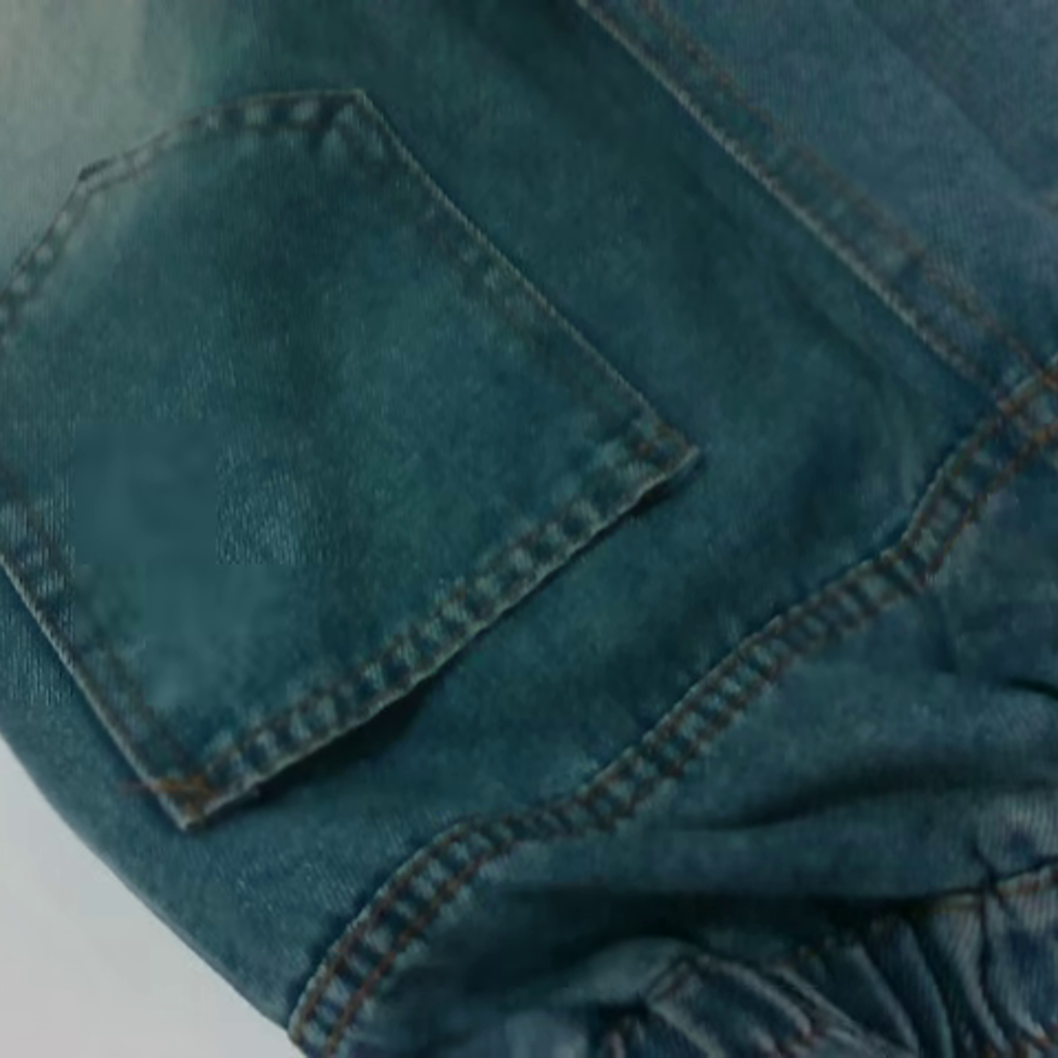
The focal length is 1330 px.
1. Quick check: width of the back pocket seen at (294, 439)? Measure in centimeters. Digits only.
11.5
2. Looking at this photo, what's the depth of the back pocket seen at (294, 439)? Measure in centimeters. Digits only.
25.8
